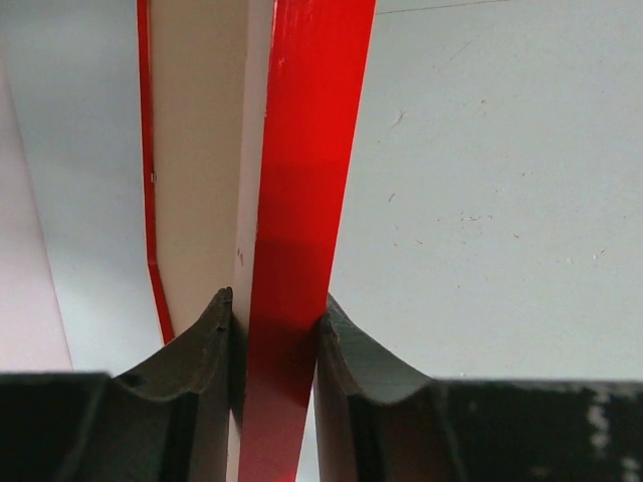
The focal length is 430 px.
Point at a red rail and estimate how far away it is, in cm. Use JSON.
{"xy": [301, 201], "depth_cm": 9.6}
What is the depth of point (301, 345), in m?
0.111
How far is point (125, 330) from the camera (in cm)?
54.7
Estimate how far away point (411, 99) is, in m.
0.279
